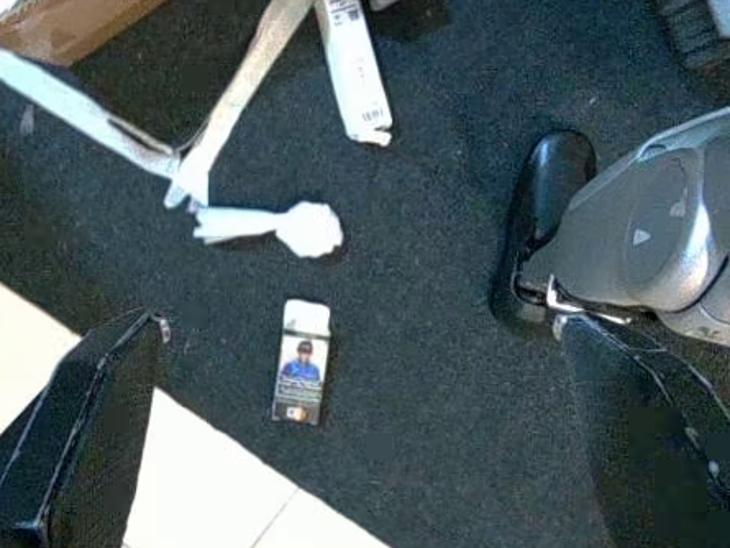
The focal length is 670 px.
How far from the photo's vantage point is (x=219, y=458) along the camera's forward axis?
71.9cm

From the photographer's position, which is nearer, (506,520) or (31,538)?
(31,538)

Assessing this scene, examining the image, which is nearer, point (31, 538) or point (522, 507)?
point (31, 538)

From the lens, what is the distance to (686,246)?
28.1cm

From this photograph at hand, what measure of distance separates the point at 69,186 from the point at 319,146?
254 millimetres

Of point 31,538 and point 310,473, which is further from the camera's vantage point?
point 310,473

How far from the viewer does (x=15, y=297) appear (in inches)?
26.59

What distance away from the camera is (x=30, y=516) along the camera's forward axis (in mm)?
64

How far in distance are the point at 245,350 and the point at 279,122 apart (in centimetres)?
23.6

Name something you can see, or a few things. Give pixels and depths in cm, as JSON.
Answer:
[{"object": "crumpled paper", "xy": [299, 227], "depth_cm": 63.4}, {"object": "small card", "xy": [305, 366], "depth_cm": 67.5}]

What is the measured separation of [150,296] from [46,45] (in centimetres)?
26.2

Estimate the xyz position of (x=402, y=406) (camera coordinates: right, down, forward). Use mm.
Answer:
(40, 138, 705)

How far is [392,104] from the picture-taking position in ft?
2.083

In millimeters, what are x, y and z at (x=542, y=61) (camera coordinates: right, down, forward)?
(168, -201, 630)

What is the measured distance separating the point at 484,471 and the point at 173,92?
0.505m

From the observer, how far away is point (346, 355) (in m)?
0.691

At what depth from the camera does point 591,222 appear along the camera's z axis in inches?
15.85

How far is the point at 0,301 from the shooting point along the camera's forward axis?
0.677 m
